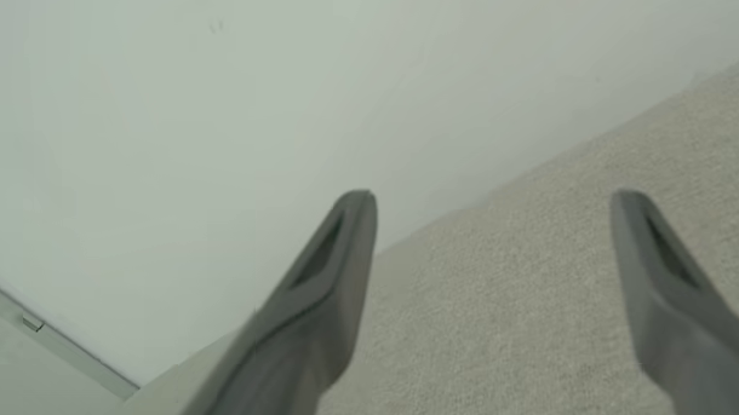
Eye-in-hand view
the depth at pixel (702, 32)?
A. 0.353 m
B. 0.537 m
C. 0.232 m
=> B.
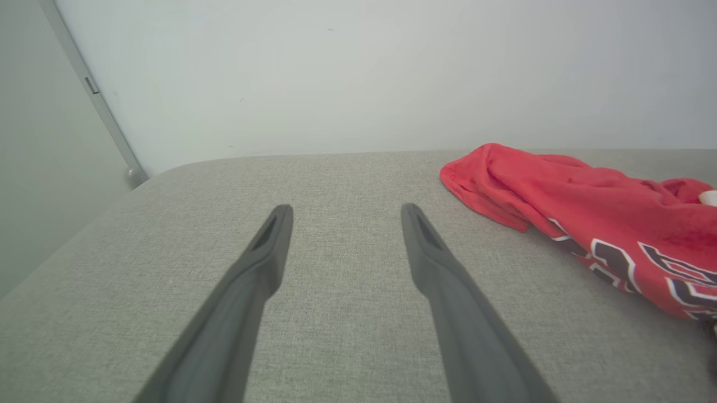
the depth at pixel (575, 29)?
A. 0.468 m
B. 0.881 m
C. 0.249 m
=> A.
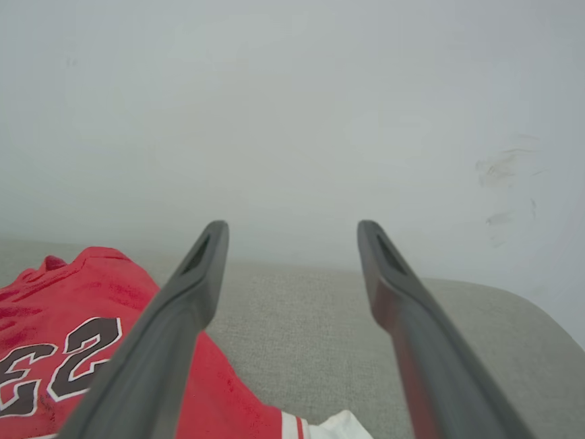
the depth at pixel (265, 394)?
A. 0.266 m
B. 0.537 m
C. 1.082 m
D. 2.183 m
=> A.
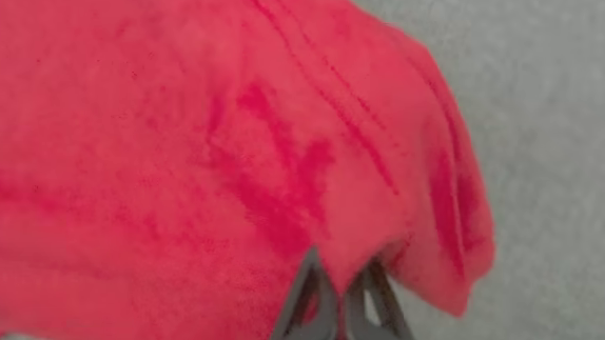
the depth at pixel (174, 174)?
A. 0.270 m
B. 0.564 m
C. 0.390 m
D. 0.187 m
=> D.
